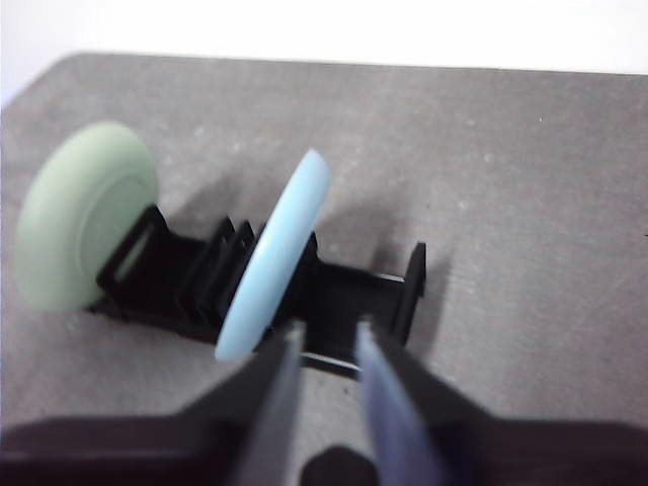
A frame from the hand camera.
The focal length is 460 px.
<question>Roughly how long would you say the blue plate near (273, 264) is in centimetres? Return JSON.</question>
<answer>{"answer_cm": 17.7}</answer>
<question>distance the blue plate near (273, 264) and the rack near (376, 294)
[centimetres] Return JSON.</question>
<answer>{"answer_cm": 18.5}</answer>
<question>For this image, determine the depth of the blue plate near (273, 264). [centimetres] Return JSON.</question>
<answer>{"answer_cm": 31.3}</answer>
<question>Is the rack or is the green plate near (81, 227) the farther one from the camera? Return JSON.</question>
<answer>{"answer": "rack"}</answer>
